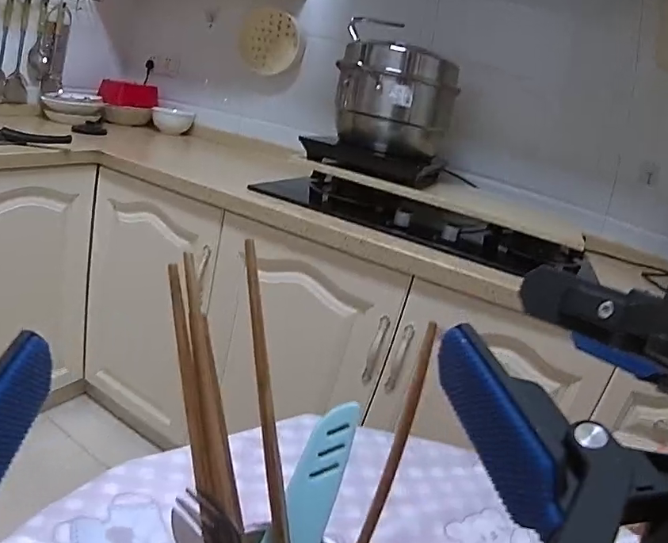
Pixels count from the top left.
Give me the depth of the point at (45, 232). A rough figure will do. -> Approximately 102 cm.
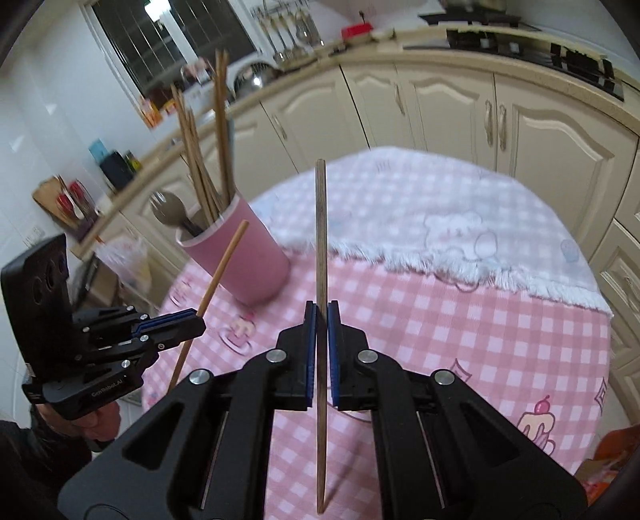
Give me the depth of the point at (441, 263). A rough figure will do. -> Approximately 20 cm.
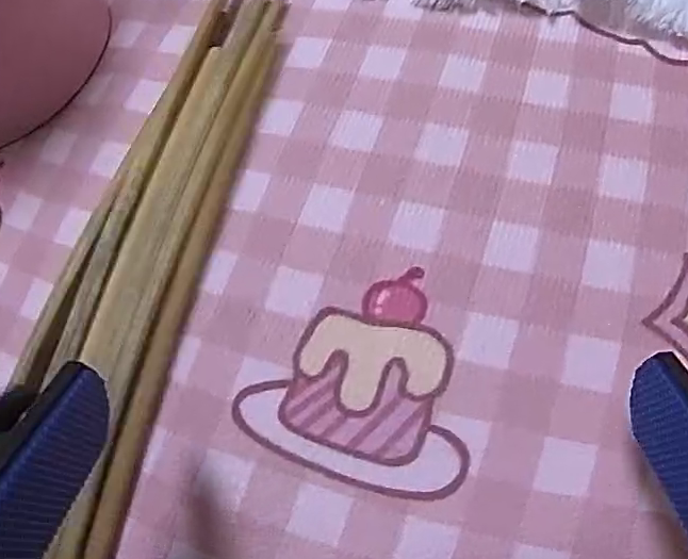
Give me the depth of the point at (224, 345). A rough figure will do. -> Approximately 16 cm.
